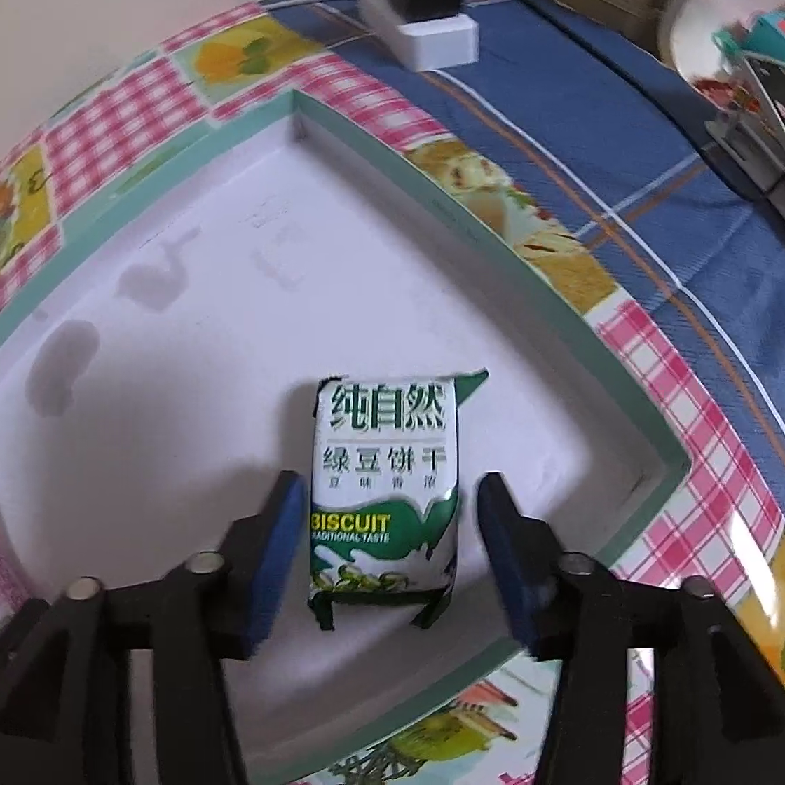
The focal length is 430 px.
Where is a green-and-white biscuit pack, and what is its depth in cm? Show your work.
Position in the image: (385, 491)
Edge pixels: (311, 497), (460, 502)
Size in pixels = √((460 − 311)² + (502 − 497)²) = 149 px
Real size ≈ 4.1 cm
Depth = focal length × real size / size in pixels = 430 × 4.1 / 149 = 11.8 cm
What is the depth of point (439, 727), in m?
0.109
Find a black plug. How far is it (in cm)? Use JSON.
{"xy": [428, 15], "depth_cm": 20.0}
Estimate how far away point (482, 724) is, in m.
0.108
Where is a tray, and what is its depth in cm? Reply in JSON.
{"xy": [209, 308], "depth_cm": 17.1}
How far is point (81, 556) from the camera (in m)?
0.137
